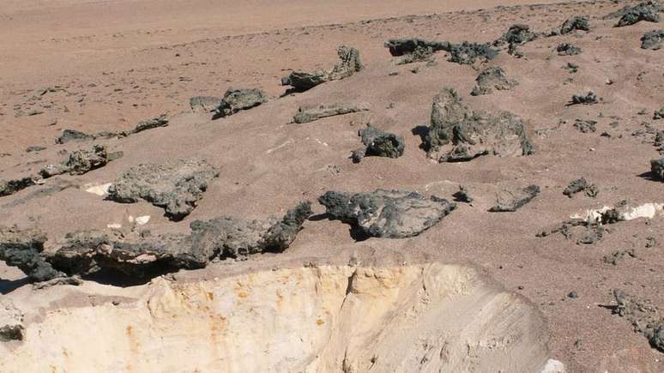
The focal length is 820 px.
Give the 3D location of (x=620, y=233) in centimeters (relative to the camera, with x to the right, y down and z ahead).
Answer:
(220, 36, 622)

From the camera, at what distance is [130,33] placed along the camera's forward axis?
27438 mm

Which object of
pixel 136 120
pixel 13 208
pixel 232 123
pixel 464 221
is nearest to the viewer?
pixel 464 221

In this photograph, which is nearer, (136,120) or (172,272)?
(172,272)

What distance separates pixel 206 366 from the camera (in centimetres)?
645

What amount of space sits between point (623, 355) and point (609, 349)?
0.09 m

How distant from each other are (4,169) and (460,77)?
5.95m

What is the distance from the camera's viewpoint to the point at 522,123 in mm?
8336

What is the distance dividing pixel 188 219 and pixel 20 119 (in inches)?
346

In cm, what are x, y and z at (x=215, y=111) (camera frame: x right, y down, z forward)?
(-156, -100, 1092)

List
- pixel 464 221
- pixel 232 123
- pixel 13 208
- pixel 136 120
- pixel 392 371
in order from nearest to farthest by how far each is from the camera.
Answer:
1. pixel 392 371
2. pixel 464 221
3. pixel 13 208
4. pixel 232 123
5. pixel 136 120

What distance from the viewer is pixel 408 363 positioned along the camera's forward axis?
18.2ft

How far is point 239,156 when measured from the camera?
8609 millimetres

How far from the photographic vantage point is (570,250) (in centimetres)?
607

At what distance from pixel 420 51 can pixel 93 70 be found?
37.5 ft

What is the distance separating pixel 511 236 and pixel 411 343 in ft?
4.34

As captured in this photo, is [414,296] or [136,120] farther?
[136,120]

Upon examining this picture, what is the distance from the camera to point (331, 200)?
23.1ft

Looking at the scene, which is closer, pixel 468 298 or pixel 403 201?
pixel 468 298

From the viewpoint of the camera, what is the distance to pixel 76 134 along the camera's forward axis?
12.0 metres

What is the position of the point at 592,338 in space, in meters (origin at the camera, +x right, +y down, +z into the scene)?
(1.57, 0.91, 4.91)

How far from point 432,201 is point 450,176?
0.87 meters

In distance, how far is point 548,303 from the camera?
211 inches
